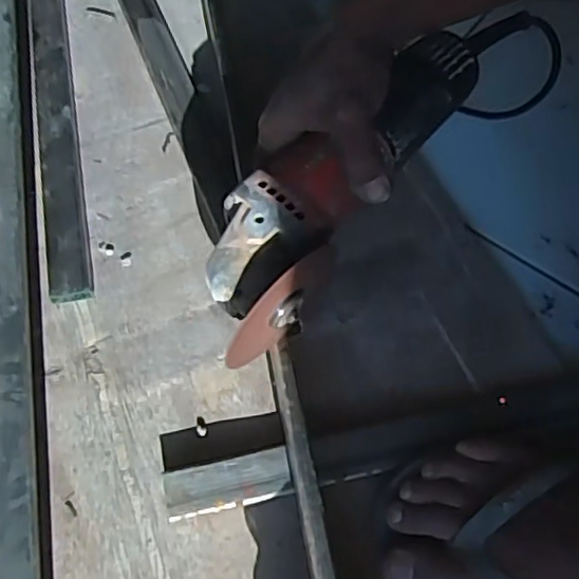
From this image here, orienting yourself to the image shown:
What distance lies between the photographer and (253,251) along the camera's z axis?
16.05 inches

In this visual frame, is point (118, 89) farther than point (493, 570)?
Yes

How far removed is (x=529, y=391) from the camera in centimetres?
50.6

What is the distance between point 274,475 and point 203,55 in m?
0.421

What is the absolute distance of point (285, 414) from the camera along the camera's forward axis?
454 mm

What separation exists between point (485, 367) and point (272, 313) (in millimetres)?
195

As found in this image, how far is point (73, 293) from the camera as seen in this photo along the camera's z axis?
52.5 centimetres

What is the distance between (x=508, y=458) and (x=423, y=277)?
0.513 ft

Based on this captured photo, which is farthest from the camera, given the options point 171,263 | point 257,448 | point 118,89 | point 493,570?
point 118,89

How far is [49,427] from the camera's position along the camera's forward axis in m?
0.487

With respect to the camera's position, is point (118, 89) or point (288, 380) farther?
point (118, 89)

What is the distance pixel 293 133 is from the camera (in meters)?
0.445

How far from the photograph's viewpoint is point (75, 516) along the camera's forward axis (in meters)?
0.460

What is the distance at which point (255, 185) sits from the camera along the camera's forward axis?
421 millimetres

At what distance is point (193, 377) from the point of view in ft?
1.676

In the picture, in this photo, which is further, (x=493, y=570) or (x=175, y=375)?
(x=175, y=375)

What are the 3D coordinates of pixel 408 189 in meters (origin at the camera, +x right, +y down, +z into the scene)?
(0.100, -0.085, 0.576)

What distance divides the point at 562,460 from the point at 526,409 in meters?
0.046

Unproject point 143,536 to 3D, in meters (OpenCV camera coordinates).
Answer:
(-0.101, 0.170, 0.457)

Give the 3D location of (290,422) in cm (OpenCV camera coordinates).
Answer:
(0.0, 8.8, 44.7)

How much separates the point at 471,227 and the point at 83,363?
34.5 cm

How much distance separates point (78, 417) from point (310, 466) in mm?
181

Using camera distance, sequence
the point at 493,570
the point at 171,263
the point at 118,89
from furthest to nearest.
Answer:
1. the point at 118,89
2. the point at 171,263
3. the point at 493,570
